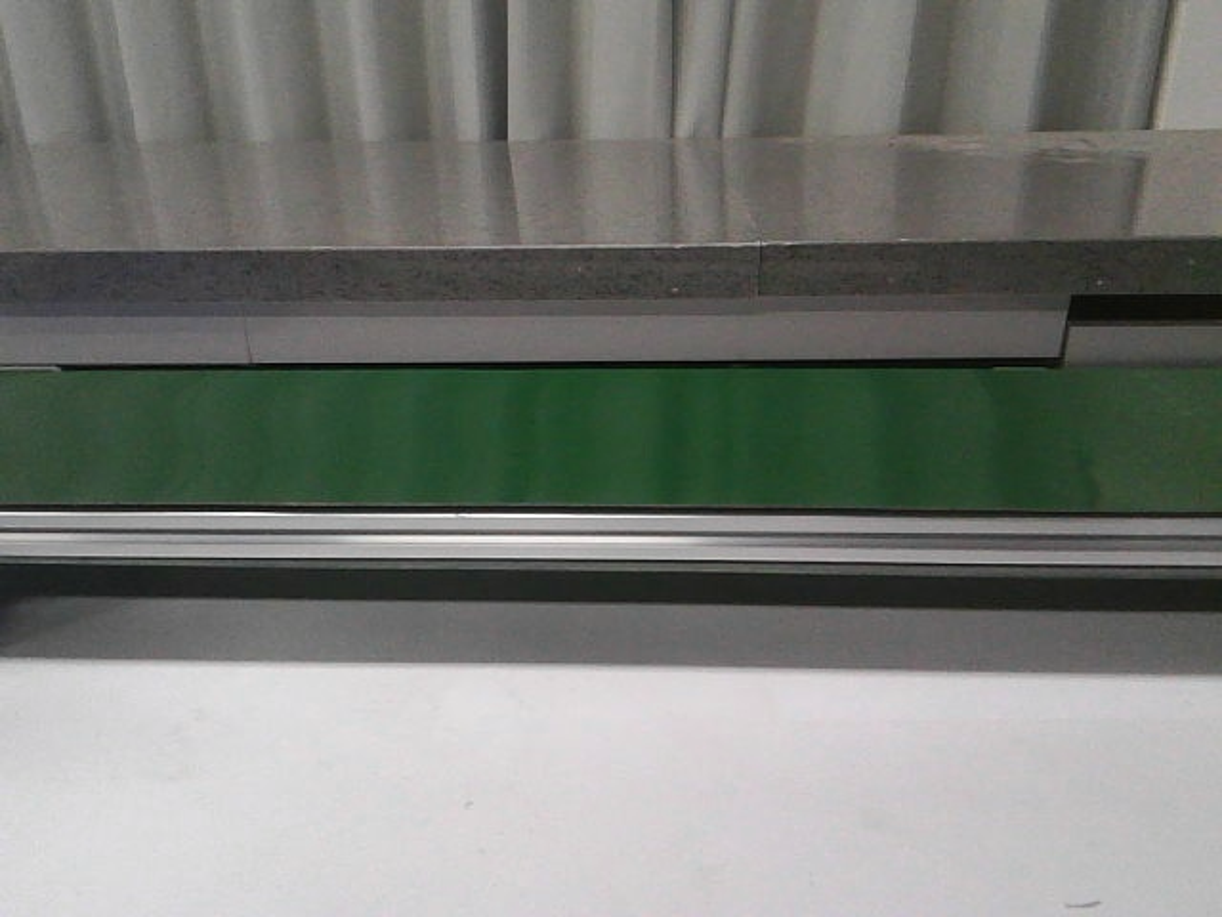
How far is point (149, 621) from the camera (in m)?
0.41
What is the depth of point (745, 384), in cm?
46.5
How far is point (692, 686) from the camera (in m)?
0.37
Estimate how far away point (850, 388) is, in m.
0.46
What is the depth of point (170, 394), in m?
0.47
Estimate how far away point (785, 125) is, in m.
1.25
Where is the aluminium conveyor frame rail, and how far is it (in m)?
(27, 537), 0.376 m
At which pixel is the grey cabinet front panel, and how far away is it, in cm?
(1087, 331), 67.1 cm
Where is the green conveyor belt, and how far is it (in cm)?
(846, 440), 40.5 cm
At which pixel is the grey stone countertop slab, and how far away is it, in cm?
(1137, 213), 120.7 cm
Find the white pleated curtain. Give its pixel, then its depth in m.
(75, 73), 1.271 m
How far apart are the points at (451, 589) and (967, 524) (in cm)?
22.3
